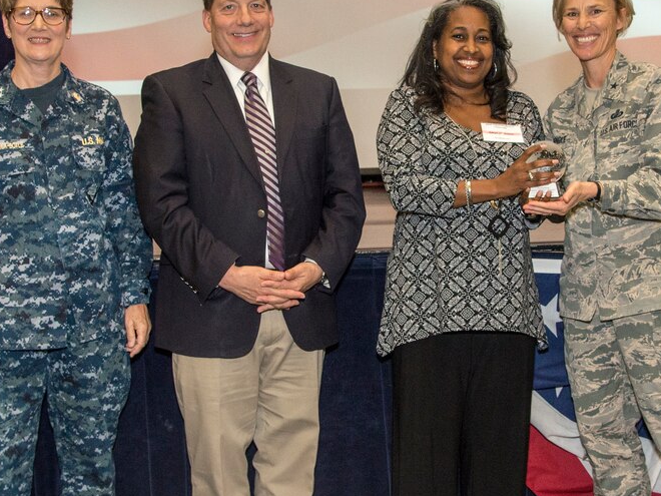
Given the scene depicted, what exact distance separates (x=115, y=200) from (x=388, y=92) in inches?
148

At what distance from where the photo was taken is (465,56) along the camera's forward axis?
249 centimetres

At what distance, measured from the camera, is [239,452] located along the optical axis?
263 cm

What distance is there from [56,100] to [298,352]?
81 cm

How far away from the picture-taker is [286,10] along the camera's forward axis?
6.11 meters

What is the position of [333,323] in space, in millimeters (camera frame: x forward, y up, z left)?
(2667, -182, -8)

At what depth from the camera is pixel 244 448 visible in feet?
8.71

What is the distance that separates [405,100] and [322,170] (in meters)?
0.26

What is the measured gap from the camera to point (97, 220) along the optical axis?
100 inches

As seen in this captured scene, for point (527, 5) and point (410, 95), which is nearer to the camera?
point (410, 95)

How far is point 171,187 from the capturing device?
2502 mm

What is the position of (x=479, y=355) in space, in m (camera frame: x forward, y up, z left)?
(2.56, -0.25, -0.35)

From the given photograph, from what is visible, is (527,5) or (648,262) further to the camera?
(527,5)

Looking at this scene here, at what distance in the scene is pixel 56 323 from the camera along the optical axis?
2.49 metres

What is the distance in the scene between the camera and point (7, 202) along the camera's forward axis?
2.47m

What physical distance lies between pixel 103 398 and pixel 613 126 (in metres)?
1.37

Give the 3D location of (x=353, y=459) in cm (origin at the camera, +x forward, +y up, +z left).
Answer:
(301, -58, -6)

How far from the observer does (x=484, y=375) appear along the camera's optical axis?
257cm

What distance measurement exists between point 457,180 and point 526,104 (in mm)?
298

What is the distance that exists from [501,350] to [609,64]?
75 cm
